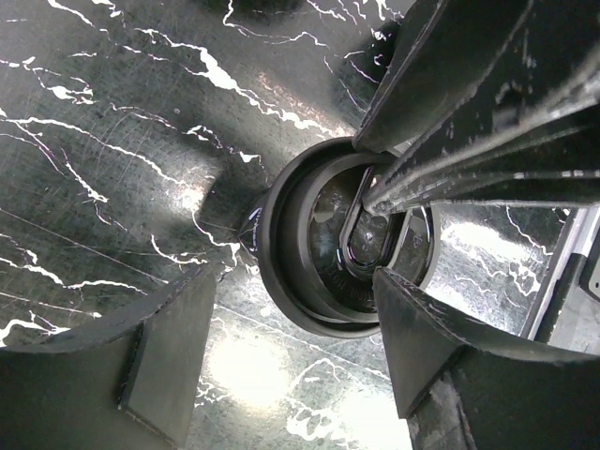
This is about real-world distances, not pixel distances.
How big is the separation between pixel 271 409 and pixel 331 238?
169 mm

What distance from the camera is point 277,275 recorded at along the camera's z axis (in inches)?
5.70

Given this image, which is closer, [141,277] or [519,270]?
[141,277]

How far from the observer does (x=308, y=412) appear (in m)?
0.27

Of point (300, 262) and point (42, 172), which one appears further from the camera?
point (42, 172)

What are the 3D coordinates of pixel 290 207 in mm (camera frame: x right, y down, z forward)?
(-4, -8, 145)

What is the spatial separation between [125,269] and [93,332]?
0.476 feet

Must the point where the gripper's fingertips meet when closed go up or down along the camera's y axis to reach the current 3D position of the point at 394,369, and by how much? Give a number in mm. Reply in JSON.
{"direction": "down", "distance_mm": 28}

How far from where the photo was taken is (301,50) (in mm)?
243

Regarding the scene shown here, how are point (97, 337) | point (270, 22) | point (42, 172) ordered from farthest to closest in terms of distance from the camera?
point (270, 22) → point (42, 172) → point (97, 337)

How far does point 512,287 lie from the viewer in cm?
34.7

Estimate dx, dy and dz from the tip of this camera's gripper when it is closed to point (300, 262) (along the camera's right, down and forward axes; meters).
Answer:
(0.002, -0.006, -0.011)

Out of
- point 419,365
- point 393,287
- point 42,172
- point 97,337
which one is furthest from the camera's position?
point 42,172

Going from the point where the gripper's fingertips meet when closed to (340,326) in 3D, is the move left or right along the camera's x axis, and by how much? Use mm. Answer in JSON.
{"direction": "right", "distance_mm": 19}

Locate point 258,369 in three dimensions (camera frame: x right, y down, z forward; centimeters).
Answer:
(-2.9, 9.7, 24.9)

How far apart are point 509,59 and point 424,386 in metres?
0.08

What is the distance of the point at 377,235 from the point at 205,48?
0.16 meters

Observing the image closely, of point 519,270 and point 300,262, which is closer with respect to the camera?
point 300,262

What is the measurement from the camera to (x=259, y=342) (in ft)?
0.81

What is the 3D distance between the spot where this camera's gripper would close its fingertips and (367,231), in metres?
0.04

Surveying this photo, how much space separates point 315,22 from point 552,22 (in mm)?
215

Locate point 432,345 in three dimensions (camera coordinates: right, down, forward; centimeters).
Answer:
(3.1, 2.8, 8.7)

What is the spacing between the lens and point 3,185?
185mm

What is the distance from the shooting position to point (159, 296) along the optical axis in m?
0.10

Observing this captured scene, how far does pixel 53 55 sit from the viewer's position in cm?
18.9

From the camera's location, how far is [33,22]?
18.4cm

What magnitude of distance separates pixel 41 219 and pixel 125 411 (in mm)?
164
